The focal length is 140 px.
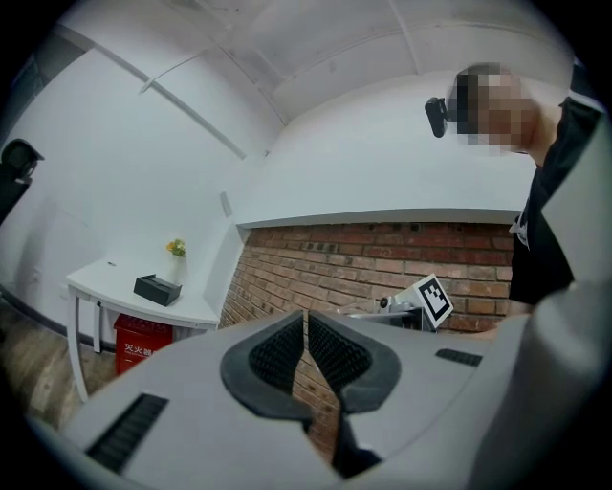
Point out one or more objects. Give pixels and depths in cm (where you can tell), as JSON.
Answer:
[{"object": "white table", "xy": [100, 285]}, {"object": "black box", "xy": [157, 289]}, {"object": "marker cube", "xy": [432, 299], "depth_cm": 15.3}]

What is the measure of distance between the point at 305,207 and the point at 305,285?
404mm

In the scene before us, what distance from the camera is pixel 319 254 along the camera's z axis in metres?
0.74

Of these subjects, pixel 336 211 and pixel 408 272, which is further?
pixel 336 211

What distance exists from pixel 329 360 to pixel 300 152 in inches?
49.77

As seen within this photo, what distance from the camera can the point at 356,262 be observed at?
61.4 cm

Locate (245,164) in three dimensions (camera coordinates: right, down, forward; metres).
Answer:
(-0.571, -0.759, 1.206)

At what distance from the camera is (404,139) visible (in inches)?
21.63

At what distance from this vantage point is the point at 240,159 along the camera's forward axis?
4.241ft

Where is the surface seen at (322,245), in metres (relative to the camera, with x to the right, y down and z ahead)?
(0.089, 0.006, 0.755)

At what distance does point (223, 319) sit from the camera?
1.01 metres

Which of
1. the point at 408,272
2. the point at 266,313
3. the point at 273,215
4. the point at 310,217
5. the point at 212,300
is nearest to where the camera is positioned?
the point at 408,272

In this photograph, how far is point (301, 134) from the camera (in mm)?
1213

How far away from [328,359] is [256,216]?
3.351ft

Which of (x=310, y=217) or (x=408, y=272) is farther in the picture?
(x=310, y=217)

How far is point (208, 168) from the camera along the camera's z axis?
1070 millimetres

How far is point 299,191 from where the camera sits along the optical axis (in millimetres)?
823

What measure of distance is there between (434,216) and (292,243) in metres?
0.73
